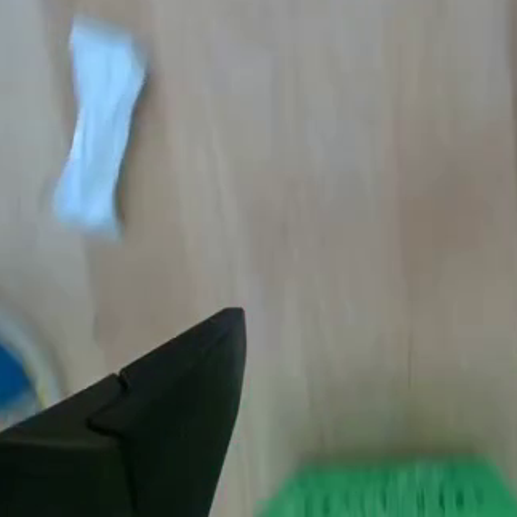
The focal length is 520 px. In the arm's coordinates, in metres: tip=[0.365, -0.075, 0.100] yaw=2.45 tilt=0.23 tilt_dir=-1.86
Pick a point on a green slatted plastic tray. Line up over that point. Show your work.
Green slatted plastic tray: at (423, 487)
Spot straight below the gripper: (383, 247)
Error right in the image ≈ 0.017 m
Error up in the image ≈ -0.092 m
Image right, in the arm's axes = (cos(yaw), sin(yaw)) = (cos(2.45), sin(2.45)) = (-0.770, 0.638)
Image up, in the arm's axes = (-sin(yaw), cos(yaw)) = (-0.638, -0.770)
Move = error right × image right + error up × image up = 0.017 × (-0.770, 0.638) + (-0.092) × (-0.638, -0.770) = (0.046, 0.082) m
New position = tip + move = (0.365, -0.075) + (0.046, 0.082) = (0.411, 0.007) m
Distance to move = √(0.046² + 0.082²) = 0.094 m
Lined up already (within 0.02 m)? 0.094 ≥ 0.02, so no
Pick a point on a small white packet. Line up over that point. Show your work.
Small white packet: at (108, 58)
Spot straight below the gripper: (383, 247)
Error right in the image ≈ -0.111 m
Error up in the image ≈ 0.076 m
Image right, in the arm's axes = (cos(yaw), sin(yaw)) = (cos(2.45), sin(2.45)) = (-0.770, 0.638)
Image up, in the arm's axes = (-sin(yaw), cos(yaw)) = (-0.638, -0.770)
Move = error right × image right + error up × image up = -0.111 × (-0.770, 0.638) + 0.076 × (-0.638, -0.770) = (0.037, -0.129) m
New position = tip + move = (0.365, -0.075) + (0.037, -0.129) = (0.402, -0.204) m
Distance to move = √(0.037² + (-0.129)²) = 0.134 m
Lined up already (within 0.02 m)? 0.134 ≥ 0.02, so no
